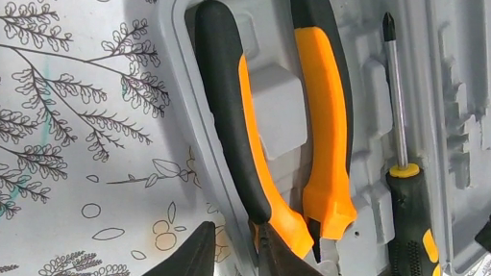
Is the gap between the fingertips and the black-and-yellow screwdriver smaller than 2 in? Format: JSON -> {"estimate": false}
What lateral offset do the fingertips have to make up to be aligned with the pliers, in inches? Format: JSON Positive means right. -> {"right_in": 1.6}
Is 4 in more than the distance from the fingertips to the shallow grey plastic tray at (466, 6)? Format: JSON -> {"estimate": false}
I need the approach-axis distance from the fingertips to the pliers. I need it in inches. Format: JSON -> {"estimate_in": 0.4}
